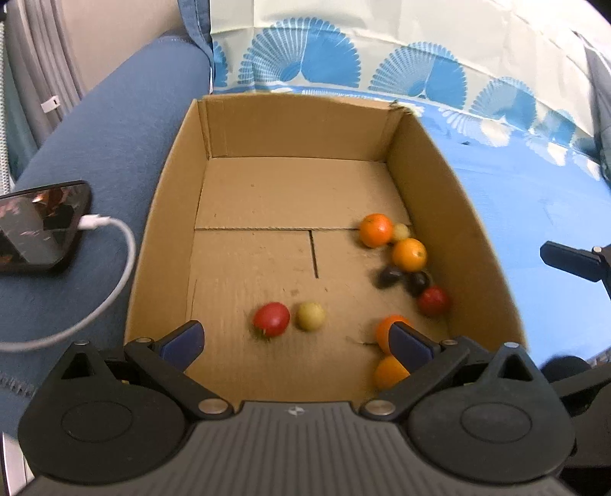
Who's farther from the camera here, point (x=190, y=48) or point (x=292, y=235)? Out of point (x=190, y=48) and point (x=292, y=235), the one further from the camera is point (x=190, y=48).
Need the closer of the red fruit at pixel (x=271, y=318) and the bright blue cloth at pixel (x=535, y=213) to the camera. The red fruit at pixel (x=271, y=318) and the bright blue cloth at pixel (x=535, y=213) differ in depth, and the closer of them is the red fruit.
How far away does the open cardboard box at pixel (x=179, y=228) sit from the point where this was shot, in inches? The distance from the camera to the open cardboard box at pixel (x=179, y=228) is 10.3 inches.
Do you think point (x=143, y=58) or point (x=190, y=110) is closer to the camera? Of point (x=143, y=58) and point (x=190, y=110), the shallower in depth is point (x=190, y=110).
Which would the camera see as farther away: point (x=304, y=151) or point (x=279, y=328)? Between point (x=304, y=151) and point (x=279, y=328), the object deeper in the scene is point (x=304, y=151).
Give me the range from the camera to point (x=228, y=333). I need it in inches. The z-distance from the camera to point (x=228, y=333) is 10.2 inches.
